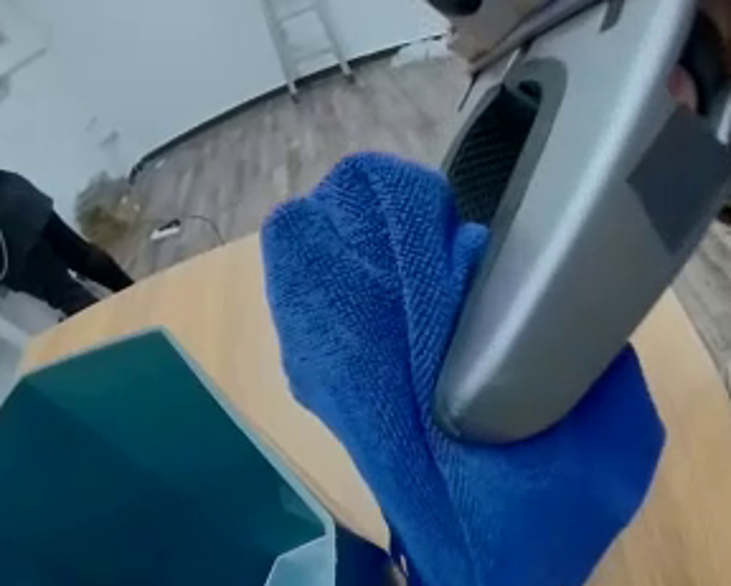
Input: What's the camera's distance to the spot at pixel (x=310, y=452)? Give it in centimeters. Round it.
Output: Roughly 38cm.
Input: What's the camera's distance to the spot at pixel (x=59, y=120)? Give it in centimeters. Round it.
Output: Roughly 282cm.
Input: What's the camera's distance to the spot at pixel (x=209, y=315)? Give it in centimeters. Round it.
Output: Roughly 59cm.
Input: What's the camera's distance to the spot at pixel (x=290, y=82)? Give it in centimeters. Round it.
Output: Roughly 354cm.
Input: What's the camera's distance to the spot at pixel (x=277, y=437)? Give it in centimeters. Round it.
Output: Roughly 41cm.
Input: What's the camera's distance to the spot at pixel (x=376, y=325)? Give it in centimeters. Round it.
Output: Roughly 10cm.
